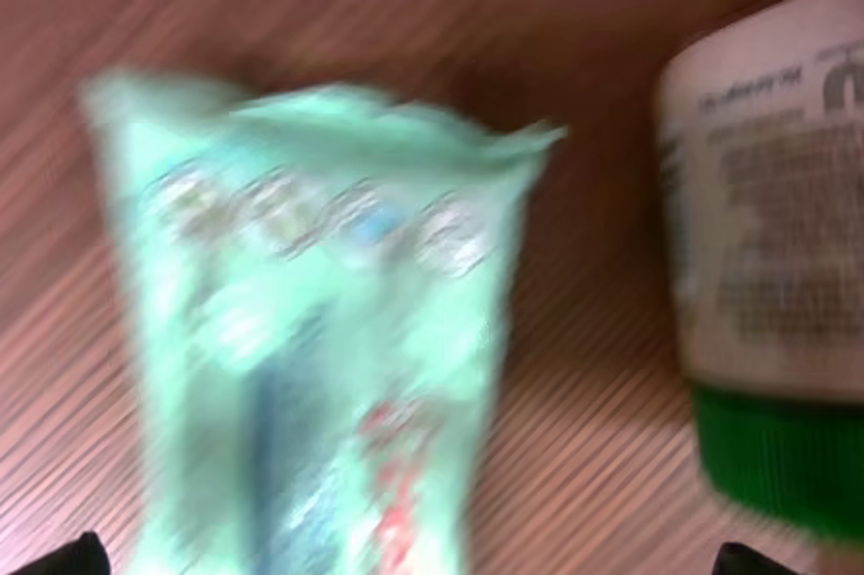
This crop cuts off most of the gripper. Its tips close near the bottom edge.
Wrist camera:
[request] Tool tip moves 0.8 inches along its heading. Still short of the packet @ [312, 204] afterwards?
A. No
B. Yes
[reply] B.
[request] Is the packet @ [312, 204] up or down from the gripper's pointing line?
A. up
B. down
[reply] A.
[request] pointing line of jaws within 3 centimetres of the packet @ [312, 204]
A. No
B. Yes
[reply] A.
